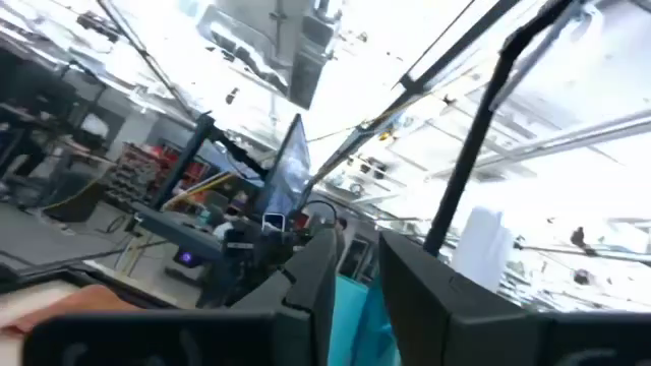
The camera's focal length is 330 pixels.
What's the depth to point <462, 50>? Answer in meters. 1.650 m.
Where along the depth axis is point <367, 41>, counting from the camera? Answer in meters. 2.928 m.
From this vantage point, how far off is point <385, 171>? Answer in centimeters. 513.3 cm.
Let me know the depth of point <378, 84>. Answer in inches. 134.6 in.
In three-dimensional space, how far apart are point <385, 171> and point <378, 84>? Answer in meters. 1.932 m.
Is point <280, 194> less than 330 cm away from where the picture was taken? Yes.
